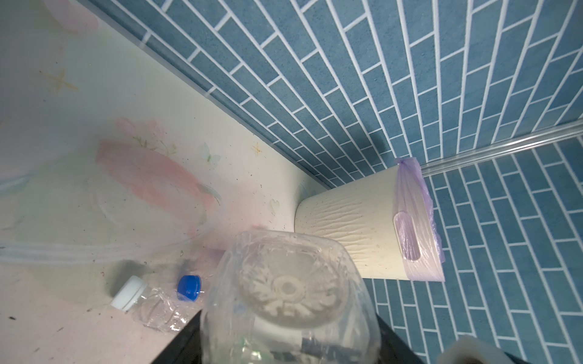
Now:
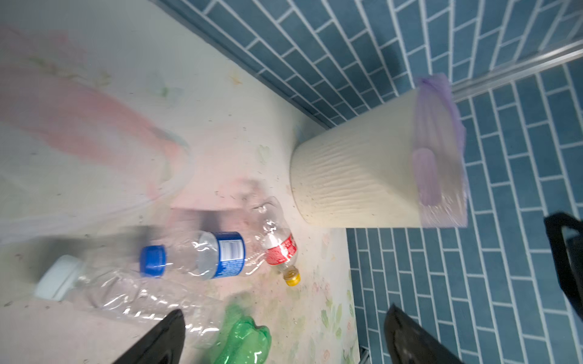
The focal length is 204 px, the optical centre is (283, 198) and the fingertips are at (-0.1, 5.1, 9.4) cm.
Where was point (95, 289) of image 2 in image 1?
[144, 307]
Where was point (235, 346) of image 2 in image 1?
out of view
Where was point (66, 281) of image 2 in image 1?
[134, 296]
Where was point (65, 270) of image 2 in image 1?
[134, 287]
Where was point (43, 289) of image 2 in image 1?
[118, 301]
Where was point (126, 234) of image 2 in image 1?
[170, 264]
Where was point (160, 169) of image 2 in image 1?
[199, 214]
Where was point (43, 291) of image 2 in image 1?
[117, 302]
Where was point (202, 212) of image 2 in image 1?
[225, 251]
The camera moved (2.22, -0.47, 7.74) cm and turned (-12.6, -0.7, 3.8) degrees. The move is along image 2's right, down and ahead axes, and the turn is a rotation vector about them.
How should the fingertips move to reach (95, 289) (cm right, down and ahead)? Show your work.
Match in image 1: (144, 307)
Lens distortion: small
Corrected for the turn = (144, 307) rotated by (12.6, 0.7, -3.8) degrees = (165, 262)
Parallax in x = 165 - 95 = 70 px
Pixels from centre = 165 - 283 = -118 px
Depth = (focal length * move right - pixels from centre * move ahead) / parallax = (204 * 2.22 - (-118) * 7.74) / 70 = (452.88 - (-913.32)) / 70 = 1366.2 / 70 = 19.5 cm
Right of the camera: about -18.0 cm
Down from the camera: about 8.1 cm
Offset = (right, down, depth) - fingertips = (-18.0, 8.1, 19.5) - (-0.1, 5.1, 9.4) = (-17.9, 3.0, 10.1) cm
Is that point where the fingertips would close? no
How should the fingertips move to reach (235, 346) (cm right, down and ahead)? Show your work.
Match in image 1: out of view, so can't triangulate
Depth by eye: about 29.1 cm
Right of the camera: about -6.9 cm
Down from the camera: about 19.6 cm
Offset = (right, down, depth) - fingertips = (-6.9, 19.6, 29.1) - (-0.1, 5.1, 9.4) = (-6.8, 14.5, 19.7) cm
Is that point where the fingertips would close? no
